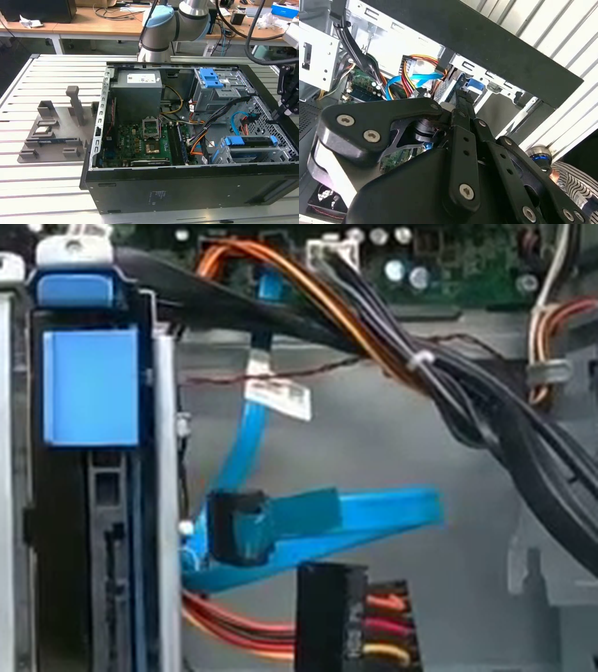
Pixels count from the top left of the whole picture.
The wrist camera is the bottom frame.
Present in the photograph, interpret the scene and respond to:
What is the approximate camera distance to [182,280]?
0.28 metres

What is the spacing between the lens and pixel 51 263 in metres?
0.20

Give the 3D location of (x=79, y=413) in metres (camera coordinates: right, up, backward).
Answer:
(-0.049, 0.008, -0.201)

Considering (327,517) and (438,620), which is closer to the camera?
(327,517)

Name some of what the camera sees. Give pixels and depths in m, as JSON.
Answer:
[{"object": "disk", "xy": [91, 544], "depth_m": 0.205}]

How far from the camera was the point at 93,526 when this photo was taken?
205 mm

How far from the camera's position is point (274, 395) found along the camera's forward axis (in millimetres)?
304

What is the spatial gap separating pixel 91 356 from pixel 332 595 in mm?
75

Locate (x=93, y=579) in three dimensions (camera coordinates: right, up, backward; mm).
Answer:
(-47, -30, -205)

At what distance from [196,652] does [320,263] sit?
0.16 m

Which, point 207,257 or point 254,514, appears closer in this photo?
point 254,514

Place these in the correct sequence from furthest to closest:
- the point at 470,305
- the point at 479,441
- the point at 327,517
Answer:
the point at 470,305, the point at 479,441, the point at 327,517

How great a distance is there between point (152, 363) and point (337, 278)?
11.7 cm

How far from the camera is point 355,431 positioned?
1.225 ft

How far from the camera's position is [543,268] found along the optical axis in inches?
14.33

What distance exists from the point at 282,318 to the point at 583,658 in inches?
6.66

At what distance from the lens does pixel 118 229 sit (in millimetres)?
341

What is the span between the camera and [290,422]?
369mm
